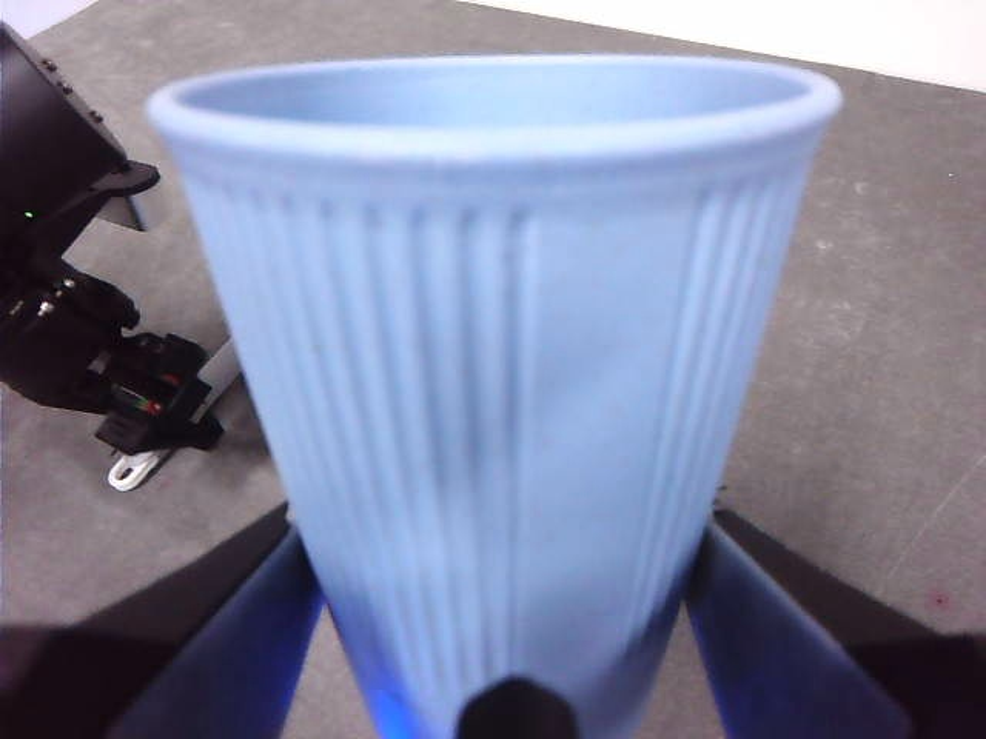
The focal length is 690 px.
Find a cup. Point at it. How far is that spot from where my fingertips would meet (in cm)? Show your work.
Where the fingertips would meet: at (504, 501), depth ~ 13.4 cm
Cup: at (510, 353), depth ~ 6.4 cm
Ahead = object depth - fingertip depth = 6.4 - 13.4 = -7.0 cm
Right of the fingertips ~ 0.1 cm
Down from the fingertips ~ -2.7 cm
Distance = sqrt(ahead**2 + right**2 + down**2) = sqrt((-7.0)**2 + 0.1**2 + (-2.7)**2) = 7.5 cm
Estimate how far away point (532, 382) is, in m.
0.07
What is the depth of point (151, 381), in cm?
35.2
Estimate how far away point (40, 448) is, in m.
0.41
